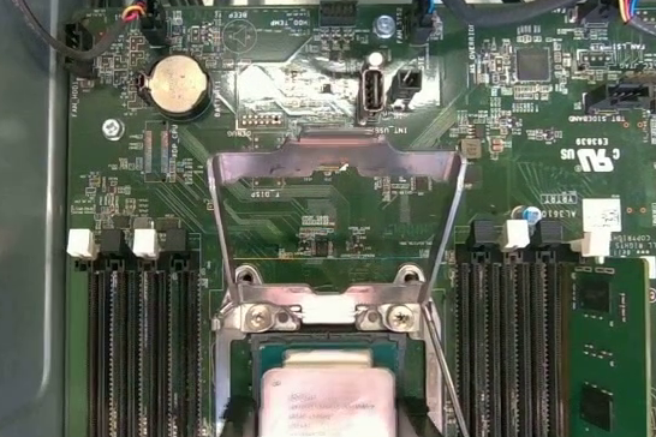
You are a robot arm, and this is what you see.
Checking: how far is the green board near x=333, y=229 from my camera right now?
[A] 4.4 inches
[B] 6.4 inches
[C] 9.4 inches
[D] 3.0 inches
[B]
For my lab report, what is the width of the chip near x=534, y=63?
0.5 inches
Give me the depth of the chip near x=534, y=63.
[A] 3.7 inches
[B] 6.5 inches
[B]
